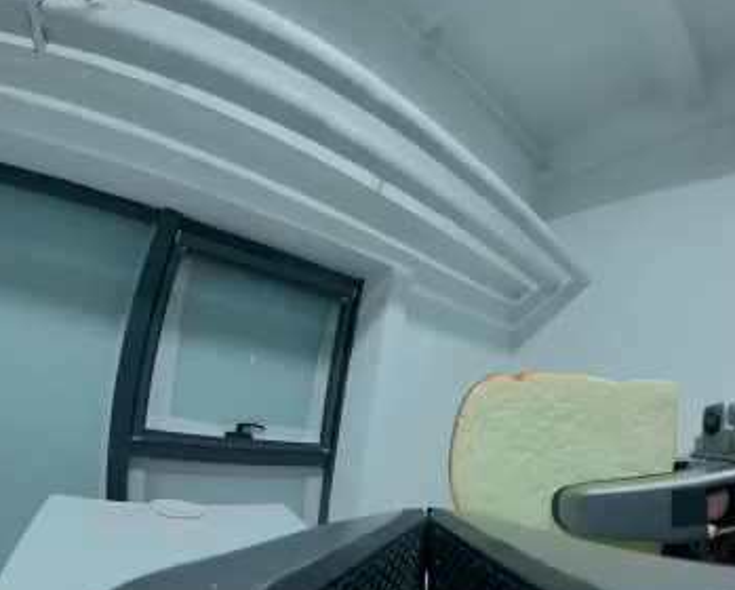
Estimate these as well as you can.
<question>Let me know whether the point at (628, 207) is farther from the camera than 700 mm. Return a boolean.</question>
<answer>True</answer>
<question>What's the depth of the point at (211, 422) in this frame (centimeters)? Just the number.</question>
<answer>122.6</answer>
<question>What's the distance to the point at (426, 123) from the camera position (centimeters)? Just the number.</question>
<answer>94.0</answer>
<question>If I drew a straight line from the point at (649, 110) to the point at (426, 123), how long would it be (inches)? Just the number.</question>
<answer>72.4</answer>
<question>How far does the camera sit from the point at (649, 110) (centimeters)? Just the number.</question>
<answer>148.8</answer>
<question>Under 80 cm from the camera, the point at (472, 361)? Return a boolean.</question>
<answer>False</answer>
